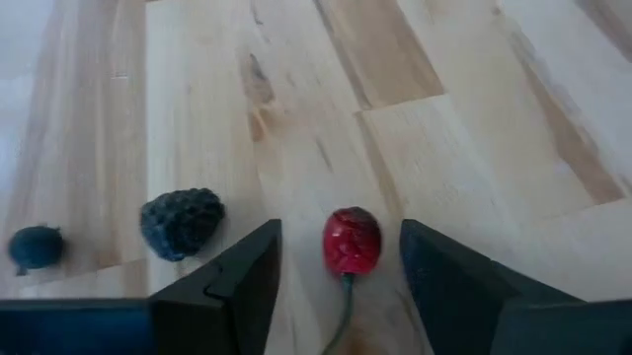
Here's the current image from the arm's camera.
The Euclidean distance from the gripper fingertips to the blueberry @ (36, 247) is 10.5 centimeters.
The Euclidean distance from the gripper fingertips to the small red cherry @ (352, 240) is 1.4 centimeters.
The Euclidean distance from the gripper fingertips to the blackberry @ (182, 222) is 5.4 centimeters.
